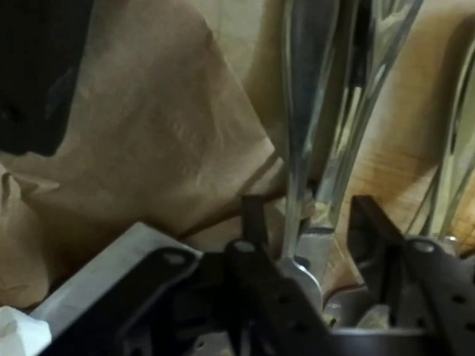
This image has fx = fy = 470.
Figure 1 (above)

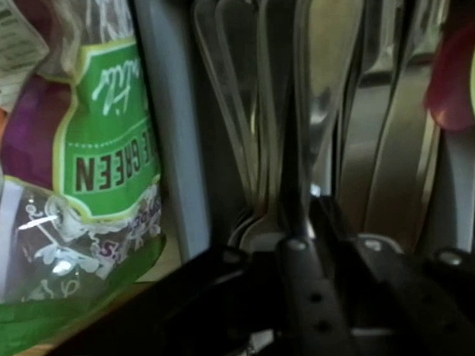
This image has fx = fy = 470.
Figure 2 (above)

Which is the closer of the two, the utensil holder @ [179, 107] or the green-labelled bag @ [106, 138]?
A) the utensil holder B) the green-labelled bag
B
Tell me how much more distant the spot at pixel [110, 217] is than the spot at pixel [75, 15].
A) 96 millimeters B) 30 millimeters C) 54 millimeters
B
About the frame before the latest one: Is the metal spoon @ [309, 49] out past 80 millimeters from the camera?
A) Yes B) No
A
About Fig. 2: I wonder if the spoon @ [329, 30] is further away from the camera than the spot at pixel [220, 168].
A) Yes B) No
B
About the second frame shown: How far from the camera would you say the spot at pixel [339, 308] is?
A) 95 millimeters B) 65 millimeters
A
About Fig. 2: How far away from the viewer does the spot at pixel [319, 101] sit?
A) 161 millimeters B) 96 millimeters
A
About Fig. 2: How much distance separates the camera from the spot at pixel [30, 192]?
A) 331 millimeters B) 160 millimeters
B
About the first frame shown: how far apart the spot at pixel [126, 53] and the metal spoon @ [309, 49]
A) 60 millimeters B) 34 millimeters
A
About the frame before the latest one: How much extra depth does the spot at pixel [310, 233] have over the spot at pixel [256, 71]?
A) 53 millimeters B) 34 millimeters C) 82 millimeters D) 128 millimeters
B
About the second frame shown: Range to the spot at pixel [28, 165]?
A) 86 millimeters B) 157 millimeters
B
